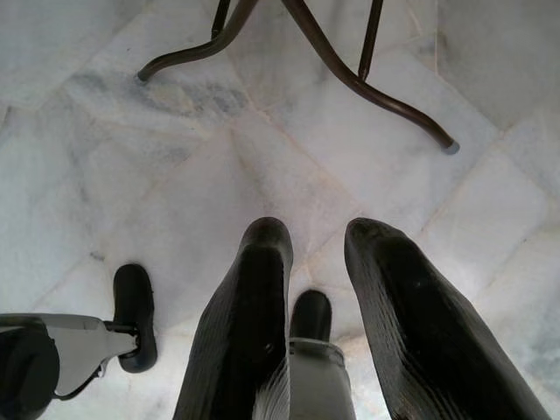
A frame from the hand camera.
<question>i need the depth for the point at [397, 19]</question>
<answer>About 722 millimeters.</answer>
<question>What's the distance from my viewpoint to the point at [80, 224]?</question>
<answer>About 707 millimeters.</answer>
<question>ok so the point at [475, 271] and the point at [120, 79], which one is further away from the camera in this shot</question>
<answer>The point at [120, 79].</answer>
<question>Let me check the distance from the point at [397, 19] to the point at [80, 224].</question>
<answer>About 766 millimeters.</answer>
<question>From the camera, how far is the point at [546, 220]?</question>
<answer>About 645 millimeters.</answer>
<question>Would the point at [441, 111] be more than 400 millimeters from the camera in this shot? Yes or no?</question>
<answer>Yes.</answer>
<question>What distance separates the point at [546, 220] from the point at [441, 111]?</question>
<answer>About 277 millimeters.</answer>
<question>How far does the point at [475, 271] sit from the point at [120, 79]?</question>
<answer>About 805 millimeters.</answer>
